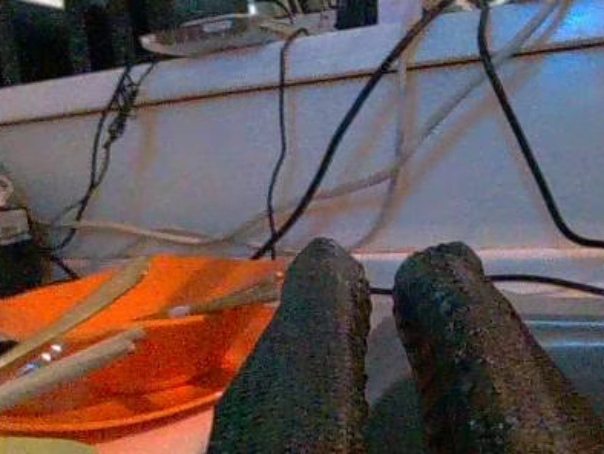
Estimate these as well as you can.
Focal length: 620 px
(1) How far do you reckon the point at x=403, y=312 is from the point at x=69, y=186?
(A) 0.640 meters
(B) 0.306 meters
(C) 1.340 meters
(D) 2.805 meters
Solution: A
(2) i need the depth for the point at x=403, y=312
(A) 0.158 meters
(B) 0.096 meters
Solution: B
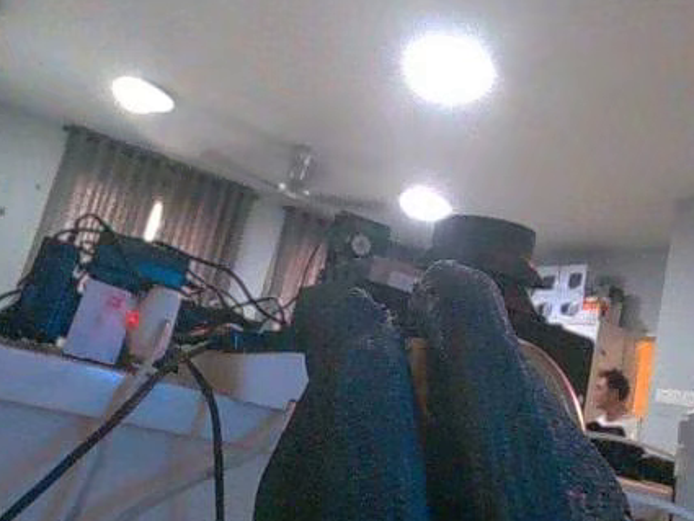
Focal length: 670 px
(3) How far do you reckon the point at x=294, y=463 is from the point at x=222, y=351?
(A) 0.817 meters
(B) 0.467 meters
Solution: B
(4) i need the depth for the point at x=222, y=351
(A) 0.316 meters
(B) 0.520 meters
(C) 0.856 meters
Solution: B
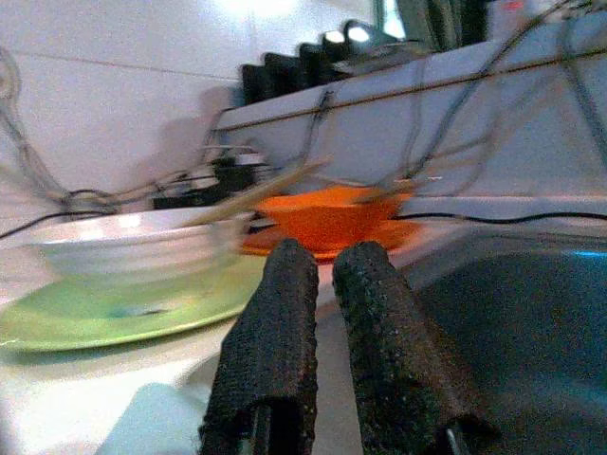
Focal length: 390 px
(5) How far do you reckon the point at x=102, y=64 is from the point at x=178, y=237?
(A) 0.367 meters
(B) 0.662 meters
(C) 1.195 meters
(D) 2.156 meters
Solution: B
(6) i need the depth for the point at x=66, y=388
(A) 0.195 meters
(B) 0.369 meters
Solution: A
